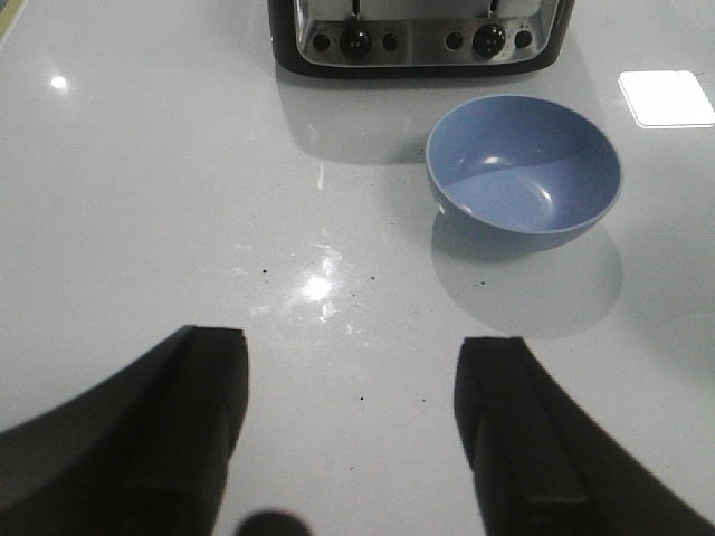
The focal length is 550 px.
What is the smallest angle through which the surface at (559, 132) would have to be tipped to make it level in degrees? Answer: 67 deg.
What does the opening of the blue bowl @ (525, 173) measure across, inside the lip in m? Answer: 0.13 m.
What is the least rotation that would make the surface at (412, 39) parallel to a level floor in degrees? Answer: 68 deg.
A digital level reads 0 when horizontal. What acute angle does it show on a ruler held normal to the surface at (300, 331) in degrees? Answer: 90 deg.
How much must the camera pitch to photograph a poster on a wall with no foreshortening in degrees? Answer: 57 deg.
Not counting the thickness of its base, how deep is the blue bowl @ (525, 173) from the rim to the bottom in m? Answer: 0.05 m.
